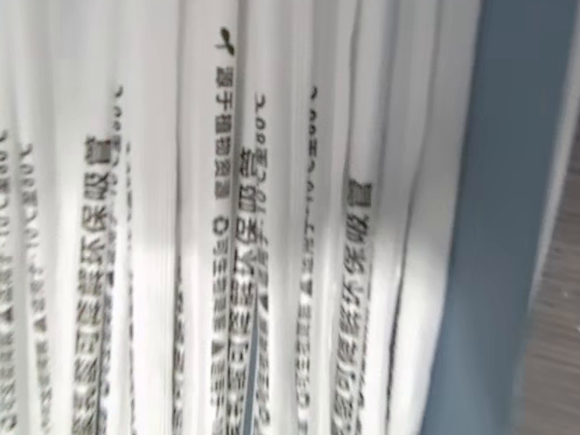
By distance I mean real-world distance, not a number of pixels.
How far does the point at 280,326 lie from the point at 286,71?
5.7cm

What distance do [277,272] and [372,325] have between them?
26 millimetres

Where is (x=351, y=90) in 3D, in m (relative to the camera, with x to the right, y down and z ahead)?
(0.013, -0.026, 0.125)

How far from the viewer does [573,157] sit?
136mm

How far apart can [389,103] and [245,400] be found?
0.078 meters

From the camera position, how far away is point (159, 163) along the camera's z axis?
13.2cm

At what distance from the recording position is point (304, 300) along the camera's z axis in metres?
0.142

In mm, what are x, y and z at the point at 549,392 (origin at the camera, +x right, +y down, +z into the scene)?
(68, 42, 158)

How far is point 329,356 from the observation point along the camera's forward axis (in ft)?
0.484

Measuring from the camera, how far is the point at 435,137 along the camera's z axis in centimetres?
12.9

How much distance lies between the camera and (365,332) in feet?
0.473

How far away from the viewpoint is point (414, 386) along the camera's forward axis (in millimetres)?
148

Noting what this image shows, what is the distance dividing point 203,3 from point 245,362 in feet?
0.263

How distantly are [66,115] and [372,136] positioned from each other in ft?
0.226

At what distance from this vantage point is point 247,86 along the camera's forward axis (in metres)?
0.126

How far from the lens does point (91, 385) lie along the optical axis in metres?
0.154

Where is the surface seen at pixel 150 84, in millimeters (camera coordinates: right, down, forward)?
(-30, -27, 126)

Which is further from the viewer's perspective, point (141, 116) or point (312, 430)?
point (312, 430)

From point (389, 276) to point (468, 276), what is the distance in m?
0.018
